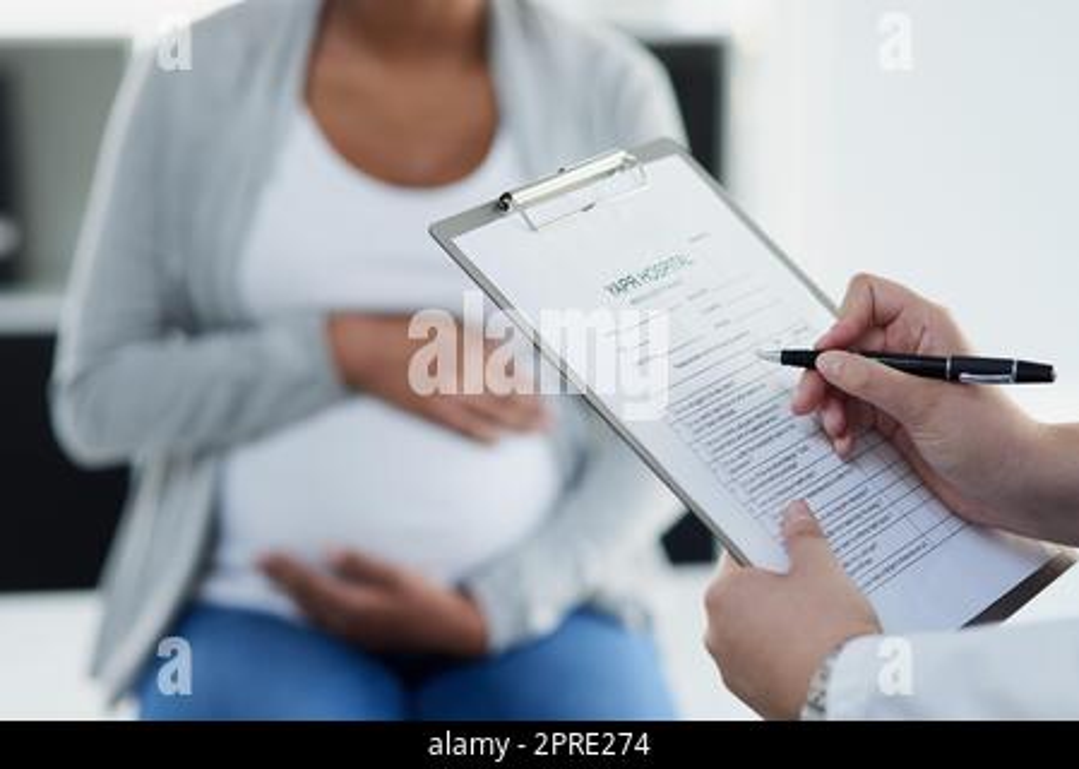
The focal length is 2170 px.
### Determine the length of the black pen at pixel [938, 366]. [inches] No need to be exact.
6 inches

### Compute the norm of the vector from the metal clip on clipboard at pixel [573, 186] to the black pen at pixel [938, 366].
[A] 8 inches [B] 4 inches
[A] 8 inches

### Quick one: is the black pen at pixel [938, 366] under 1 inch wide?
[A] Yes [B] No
[A] Yes

